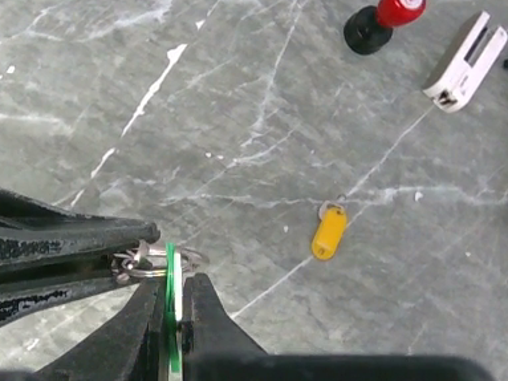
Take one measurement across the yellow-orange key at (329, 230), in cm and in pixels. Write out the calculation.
Physical size ≈ 5.0 cm
Opposite edges: (323, 258), (336, 204)
Size in pixels = sqrt((336 - 323)^2 + (258 - 204)^2) = 56 px
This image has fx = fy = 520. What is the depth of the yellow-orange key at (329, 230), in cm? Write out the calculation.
Distance from the camera = focal length * physical size / size in pixels = 520 * 5.0 / 56 = 46.4 cm
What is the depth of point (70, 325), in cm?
40.5
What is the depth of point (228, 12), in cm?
46.7
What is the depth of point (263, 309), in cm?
44.6
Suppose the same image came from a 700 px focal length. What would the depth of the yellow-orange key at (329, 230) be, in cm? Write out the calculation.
Distance from the camera = focal length * physical size / size in pixels = 700 * 5.0 / 56 = 62.5 cm
